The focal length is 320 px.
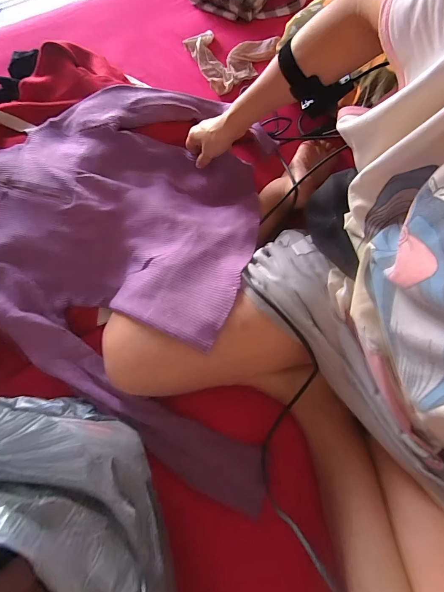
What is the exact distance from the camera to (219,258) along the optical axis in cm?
44.5

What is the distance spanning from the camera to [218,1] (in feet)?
2.03

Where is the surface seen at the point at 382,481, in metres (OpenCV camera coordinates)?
(0.197, 0.216, 0.446)

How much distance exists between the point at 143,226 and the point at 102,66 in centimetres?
37.4

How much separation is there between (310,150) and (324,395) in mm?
406

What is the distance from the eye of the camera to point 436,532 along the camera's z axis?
15.59 inches

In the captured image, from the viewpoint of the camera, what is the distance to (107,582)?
0.26 meters

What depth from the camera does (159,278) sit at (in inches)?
16.94

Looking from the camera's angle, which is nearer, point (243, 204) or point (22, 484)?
point (22, 484)

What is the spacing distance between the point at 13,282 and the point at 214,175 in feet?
1.16

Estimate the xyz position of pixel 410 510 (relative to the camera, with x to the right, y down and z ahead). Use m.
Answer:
(0.213, 0.231, 0.417)

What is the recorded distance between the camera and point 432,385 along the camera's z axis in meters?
0.28

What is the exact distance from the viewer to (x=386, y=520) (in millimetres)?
430

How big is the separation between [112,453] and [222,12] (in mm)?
866

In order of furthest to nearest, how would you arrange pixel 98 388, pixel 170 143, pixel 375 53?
pixel 170 143 > pixel 98 388 > pixel 375 53

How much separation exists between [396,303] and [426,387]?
0.07 metres

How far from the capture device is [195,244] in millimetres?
446

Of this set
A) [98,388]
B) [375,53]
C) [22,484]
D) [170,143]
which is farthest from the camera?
[170,143]

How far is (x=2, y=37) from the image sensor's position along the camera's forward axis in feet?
2.09

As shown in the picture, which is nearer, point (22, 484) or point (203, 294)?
point (22, 484)

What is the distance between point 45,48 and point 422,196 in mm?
718

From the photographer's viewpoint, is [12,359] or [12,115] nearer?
[12,359]

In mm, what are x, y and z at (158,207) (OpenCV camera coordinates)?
(-97, -143, 473)
